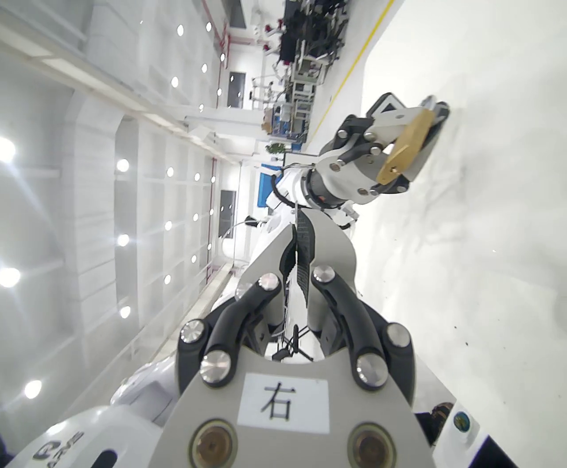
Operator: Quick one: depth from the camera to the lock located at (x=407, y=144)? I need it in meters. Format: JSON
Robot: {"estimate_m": 0.13}
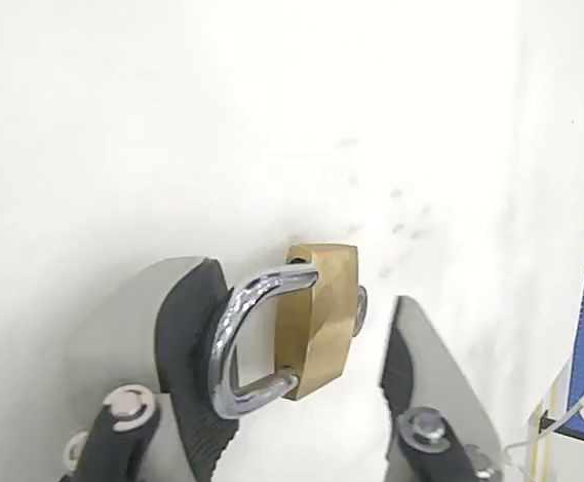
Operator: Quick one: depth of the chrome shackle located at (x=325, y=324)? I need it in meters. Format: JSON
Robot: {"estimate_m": 0.15}
